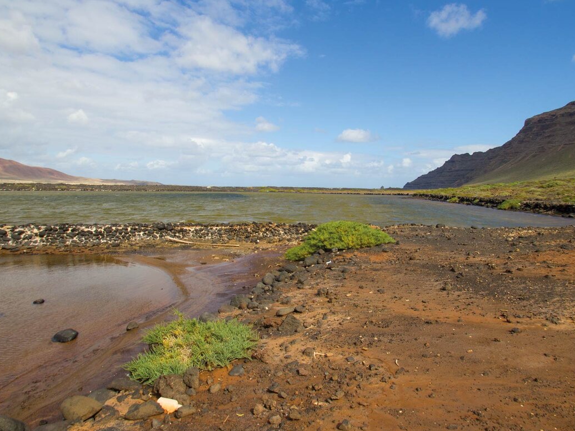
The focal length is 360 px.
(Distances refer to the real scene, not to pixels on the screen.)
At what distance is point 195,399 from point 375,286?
5.18m

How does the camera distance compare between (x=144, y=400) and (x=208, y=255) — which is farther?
(x=208, y=255)

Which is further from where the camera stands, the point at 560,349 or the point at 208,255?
the point at 208,255

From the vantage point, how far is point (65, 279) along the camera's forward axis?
1247 cm

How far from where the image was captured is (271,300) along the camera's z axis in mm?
8243

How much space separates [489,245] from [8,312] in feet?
48.7

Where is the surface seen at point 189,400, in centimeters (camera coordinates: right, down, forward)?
(-120, 231, 461)

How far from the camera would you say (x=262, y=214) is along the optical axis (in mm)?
33739

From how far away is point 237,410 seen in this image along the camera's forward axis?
4.27m

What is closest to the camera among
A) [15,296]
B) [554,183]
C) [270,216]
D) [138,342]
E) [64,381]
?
[64,381]

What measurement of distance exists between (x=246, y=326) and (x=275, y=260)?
293 inches

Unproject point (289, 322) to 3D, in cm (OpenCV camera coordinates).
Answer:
(6, 194, 648)

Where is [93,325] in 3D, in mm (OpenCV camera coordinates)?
(-4199, 2413, 8335)

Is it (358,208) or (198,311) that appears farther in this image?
(358,208)

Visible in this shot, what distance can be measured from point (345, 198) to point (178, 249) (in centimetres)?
6081

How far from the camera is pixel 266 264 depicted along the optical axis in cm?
1339

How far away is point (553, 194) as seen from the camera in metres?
43.0

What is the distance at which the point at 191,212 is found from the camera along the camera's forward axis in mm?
35120

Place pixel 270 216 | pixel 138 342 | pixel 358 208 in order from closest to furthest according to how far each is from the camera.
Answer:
pixel 138 342 → pixel 270 216 → pixel 358 208

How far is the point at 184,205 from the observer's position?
46.3m

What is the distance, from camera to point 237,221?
26.7 metres

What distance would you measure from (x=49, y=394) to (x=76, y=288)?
633cm

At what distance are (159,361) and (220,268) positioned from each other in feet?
26.3
